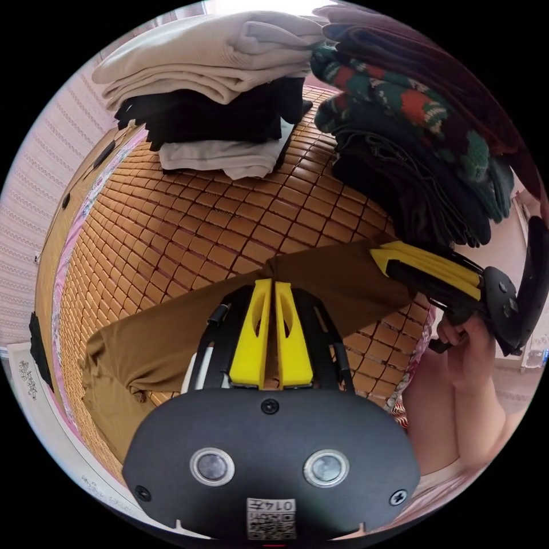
true distance pixel (170,200) to pixel (341,299) (centimetres)	32.0
direct distance pixel (366,378)–pixel (149,239) (centimetres)	40.3
pixel (336,178) z distance from camera (centimetres)	21.7
camera range to pixel (341,299) (centimetres)	18.6
dist pixel (289,347) to pixel (210,247) (centimetres)	18.6
